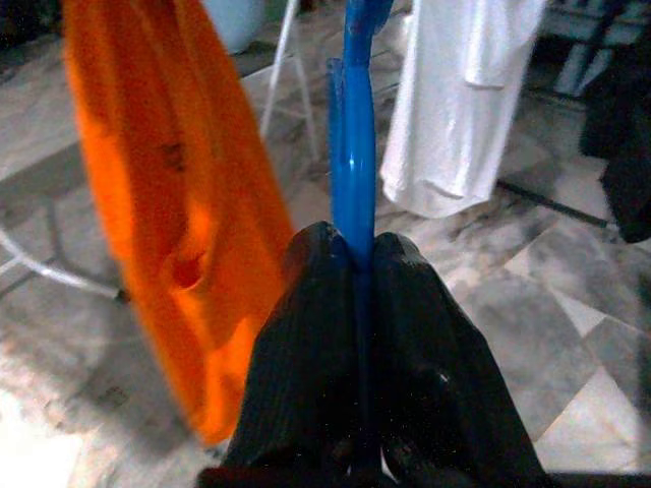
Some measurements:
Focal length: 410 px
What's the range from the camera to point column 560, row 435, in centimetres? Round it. About 77cm.
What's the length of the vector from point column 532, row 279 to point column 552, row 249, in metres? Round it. About 0.13m.
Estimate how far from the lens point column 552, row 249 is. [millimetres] About 1088mm.
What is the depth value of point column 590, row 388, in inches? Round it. About 33in.
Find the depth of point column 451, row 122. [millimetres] About 840mm.
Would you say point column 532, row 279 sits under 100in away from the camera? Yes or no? Yes.
